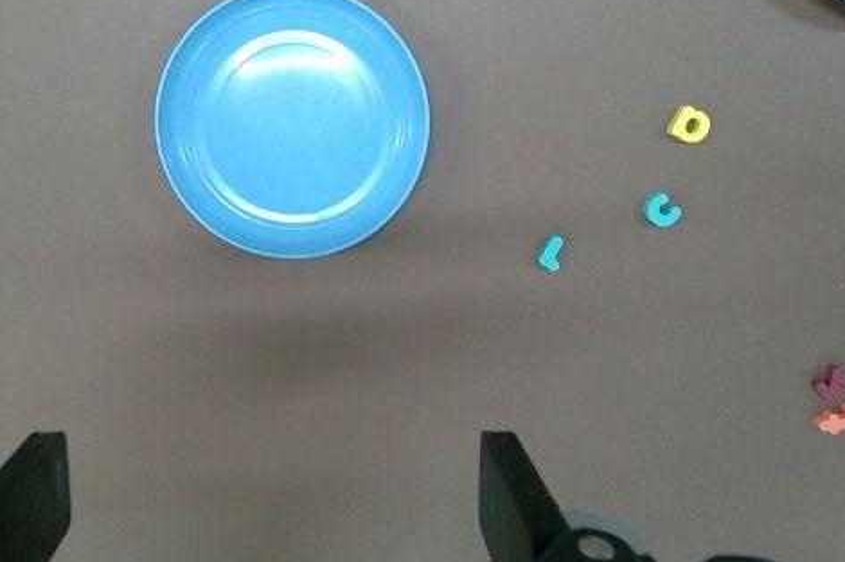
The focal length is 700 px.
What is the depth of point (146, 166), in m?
0.533
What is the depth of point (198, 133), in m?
0.519
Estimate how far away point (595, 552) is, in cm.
10.2
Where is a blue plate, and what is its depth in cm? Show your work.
Pixel: (290, 119)
Opposite edges: (155, 122), (430, 122)
Size in pixels = 430 - 155 = 275 px
Actual size ≈ 19.9 cm
Distance from the camera = focal length · actual size / size in pixels = 700 · 19.9 / 275 = 50.7 cm
